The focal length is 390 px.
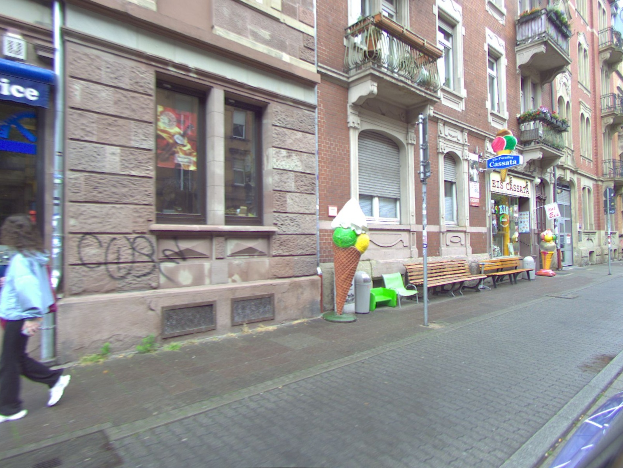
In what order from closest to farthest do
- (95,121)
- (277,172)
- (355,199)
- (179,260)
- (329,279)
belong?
1. (95,121)
2. (179,260)
3. (277,172)
4. (329,279)
5. (355,199)

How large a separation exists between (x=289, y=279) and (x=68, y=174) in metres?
3.54

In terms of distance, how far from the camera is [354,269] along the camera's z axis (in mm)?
6606

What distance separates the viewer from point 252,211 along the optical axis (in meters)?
6.59

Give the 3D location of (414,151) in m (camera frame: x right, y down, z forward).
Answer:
(2.48, -1.94, 9.56)

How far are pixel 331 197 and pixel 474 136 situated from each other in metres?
6.52

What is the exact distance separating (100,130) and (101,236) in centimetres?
123

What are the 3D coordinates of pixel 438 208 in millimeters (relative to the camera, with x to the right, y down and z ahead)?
(3260, -644, 10196)

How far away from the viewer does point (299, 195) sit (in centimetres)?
670

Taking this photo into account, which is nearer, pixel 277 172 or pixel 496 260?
pixel 277 172

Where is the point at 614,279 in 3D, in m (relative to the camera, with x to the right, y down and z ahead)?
(9.99, 1.43, 13.50)

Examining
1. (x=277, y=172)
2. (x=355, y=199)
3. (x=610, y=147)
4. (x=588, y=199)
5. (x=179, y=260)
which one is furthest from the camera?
(x=610, y=147)

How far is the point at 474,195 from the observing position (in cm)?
1164

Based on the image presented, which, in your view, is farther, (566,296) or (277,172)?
(566,296)

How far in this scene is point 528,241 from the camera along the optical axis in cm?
1493

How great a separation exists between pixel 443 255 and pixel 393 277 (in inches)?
93.9

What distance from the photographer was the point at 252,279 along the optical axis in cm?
600

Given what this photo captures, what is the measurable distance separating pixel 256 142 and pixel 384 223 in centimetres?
348

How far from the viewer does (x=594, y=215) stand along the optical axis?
2125cm

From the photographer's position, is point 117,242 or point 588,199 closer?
point 117,242

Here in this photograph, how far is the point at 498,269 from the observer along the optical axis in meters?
12.4

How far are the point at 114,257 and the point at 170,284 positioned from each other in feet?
2.72

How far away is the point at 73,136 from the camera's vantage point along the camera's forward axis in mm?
4321
